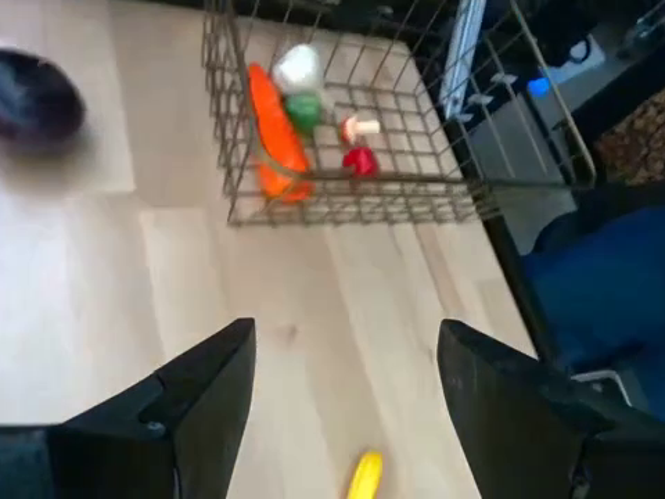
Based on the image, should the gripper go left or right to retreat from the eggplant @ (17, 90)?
right
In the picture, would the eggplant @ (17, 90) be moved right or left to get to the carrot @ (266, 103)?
right
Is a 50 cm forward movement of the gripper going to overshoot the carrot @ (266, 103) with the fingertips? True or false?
true
